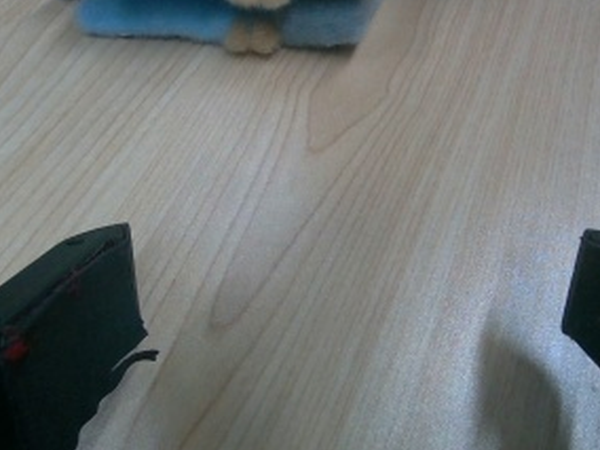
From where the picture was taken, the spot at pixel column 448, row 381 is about 10 centimetres away.
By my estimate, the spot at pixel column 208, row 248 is 12 centimetres from the camera.
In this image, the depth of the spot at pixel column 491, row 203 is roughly 12 centimetres.
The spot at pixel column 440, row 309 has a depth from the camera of 11 centimetres.
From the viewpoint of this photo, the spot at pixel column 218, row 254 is 12 centimetres away.
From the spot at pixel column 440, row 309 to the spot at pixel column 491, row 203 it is 4 centimetres.
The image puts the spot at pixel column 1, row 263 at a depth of 12 centimetres.
